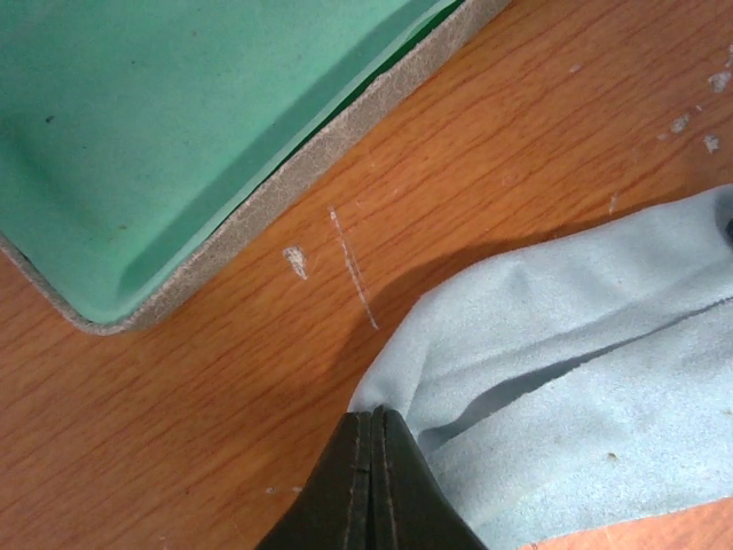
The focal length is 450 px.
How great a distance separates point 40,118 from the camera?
10.3 centimetres

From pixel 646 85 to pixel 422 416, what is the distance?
9.9 cm

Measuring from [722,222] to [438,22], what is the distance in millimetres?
81

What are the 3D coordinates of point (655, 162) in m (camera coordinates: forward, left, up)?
(0.110, -0.072, 0.028)

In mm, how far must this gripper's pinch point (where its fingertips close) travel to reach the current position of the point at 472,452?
22

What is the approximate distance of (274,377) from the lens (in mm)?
100

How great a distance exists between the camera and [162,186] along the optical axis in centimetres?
10.3

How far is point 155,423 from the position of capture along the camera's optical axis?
9.8 centimetres

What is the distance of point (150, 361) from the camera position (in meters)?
0.10

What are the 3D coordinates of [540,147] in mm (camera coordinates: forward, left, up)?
(109, -43, 31)

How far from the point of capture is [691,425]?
9.7 cm

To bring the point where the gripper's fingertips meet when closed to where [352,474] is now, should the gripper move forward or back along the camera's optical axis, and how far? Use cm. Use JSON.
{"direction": "back", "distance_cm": 2.8}

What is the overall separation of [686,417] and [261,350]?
0.10m

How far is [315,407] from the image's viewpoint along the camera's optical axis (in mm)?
100

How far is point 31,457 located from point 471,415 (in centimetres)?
9.6

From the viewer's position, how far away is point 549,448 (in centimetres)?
9.5

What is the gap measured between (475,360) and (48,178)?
0.11m

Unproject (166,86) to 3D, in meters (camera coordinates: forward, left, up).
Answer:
(0.106, 0.047, 0.045)

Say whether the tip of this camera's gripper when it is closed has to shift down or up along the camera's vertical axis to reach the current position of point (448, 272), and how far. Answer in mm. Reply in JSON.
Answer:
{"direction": "up", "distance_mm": 36}

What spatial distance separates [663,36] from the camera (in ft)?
0.37

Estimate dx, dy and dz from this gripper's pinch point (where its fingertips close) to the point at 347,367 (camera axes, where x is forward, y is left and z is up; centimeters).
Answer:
(0.6, 0.5, 1.4)

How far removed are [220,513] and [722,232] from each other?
0.431ft
